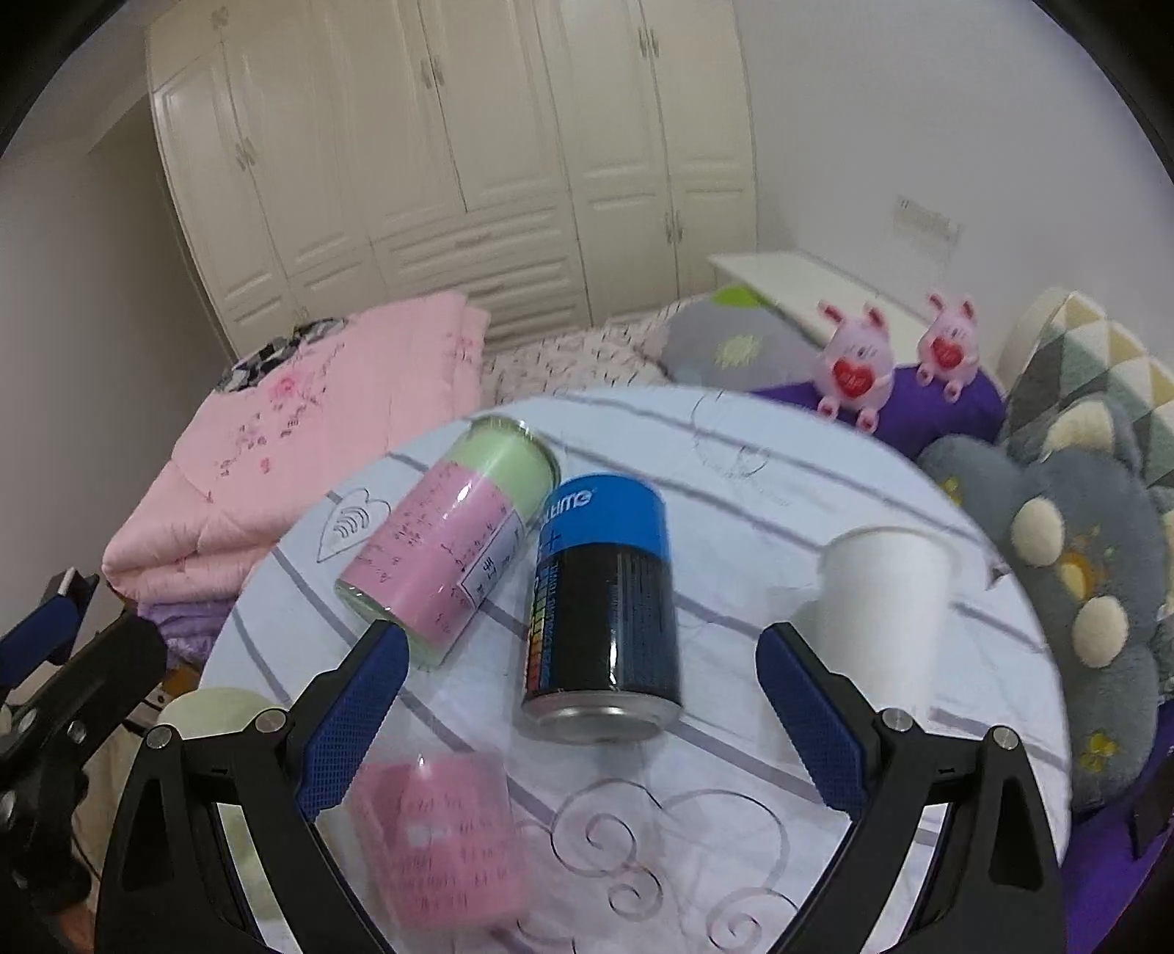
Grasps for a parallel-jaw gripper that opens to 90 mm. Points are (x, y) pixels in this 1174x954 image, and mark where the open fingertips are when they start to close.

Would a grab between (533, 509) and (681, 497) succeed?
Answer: No

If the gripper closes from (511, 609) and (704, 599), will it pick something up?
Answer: Yes

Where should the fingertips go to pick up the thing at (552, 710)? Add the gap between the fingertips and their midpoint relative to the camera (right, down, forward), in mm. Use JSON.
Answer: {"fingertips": [[519, 613], [696, 603]], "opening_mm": 81, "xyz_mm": [12, 48, 199]}

